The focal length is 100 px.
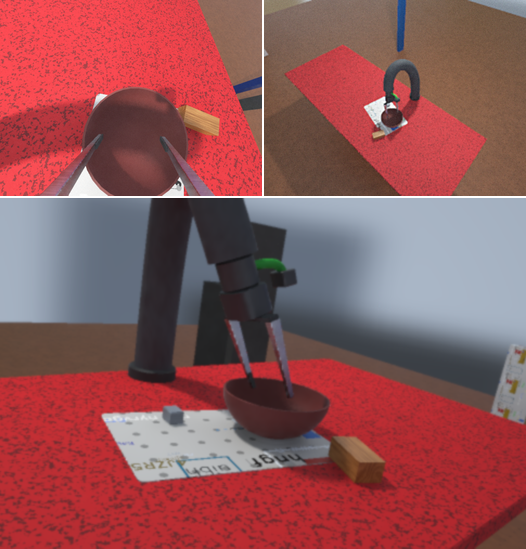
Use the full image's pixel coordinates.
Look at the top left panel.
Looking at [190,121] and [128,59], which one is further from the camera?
[128,59]

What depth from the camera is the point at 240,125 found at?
252mm

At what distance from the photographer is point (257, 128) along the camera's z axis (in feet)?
3.837

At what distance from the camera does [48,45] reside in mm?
234

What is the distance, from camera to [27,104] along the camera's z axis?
0.627 feet

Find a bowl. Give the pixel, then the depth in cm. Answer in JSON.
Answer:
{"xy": [134, 143], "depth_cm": 19.6}

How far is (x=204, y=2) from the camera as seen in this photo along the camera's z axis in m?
1.782

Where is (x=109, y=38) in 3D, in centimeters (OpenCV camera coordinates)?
(-5.8, -16.6, 26.9)

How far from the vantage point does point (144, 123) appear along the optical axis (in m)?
0.210

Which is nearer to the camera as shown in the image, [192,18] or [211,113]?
[211,113]

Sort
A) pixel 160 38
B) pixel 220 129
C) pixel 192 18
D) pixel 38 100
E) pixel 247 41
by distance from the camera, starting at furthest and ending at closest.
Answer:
pixel 247 41, pixel 192 18, pixel 160 38, pixel 220 129, pixel 38 100

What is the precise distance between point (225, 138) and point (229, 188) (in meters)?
0.101

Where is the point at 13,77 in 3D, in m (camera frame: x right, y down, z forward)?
(-0.246, -0.044, 0.202)

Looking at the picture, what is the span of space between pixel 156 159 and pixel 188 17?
1.542ft

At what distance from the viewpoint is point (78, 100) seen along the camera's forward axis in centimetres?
20.8

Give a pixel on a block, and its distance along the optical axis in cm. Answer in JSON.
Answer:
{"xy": [199, 121], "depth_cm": 20.4}

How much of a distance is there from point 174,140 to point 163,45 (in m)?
0.262

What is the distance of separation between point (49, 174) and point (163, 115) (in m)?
0.229

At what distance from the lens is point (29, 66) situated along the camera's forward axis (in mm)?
213
